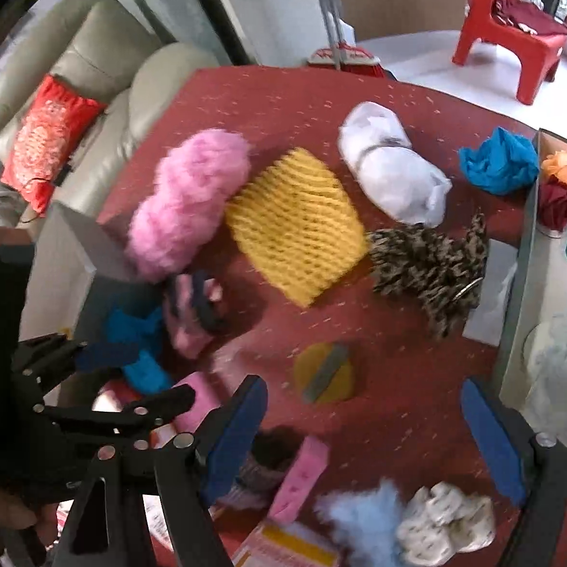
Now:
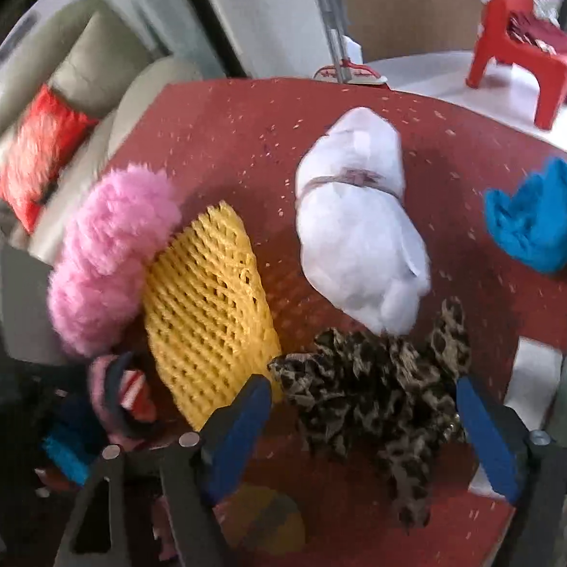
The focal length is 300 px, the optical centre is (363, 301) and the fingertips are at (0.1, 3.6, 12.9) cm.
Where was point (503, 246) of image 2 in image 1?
[471, 180]
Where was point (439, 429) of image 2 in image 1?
[457, 289]
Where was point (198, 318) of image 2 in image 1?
[286, 224]
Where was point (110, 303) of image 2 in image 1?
[197, 225]
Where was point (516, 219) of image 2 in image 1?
[479, 163]
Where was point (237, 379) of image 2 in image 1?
[330, 255]
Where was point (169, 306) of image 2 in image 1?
[257, 220]
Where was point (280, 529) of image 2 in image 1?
[336, 376]
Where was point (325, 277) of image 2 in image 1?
[393, 197]
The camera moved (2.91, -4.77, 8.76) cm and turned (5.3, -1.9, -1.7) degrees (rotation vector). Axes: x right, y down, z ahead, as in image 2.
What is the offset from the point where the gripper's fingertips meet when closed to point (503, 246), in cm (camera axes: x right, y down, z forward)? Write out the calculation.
Match in image 1: (471, 180)
Lens distortion: too large to triangulate
Estimated depth ≈ 13.4 cm
Right of the camera ≈ 6.9 cm
Down from the camera ≈ -2.7 cm
From the fingertips = (right, down, depth) - fingertips = (6.9, -2.7, 13.4) - (0.1, 3.6, 12.9) = (6.8, -6.3, 0.5) cm
Between the fingers? no
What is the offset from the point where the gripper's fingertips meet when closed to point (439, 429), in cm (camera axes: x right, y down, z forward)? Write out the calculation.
Match in image 1: (457, 289)
Lens distortion: too large to triangulate
Estimated depth ≈ 11.2 cm
Right of the camera ≈ 3.1 cm
Down from the camera ≈ 5.3 cm
From the fingertips = (right, down, depth) - fingertips = (3.1, 5.3, 11.2) - (0.1, 3.6, 12.9) = (3.0, 1.7, -1.7) cm
Between the fingers? maybe
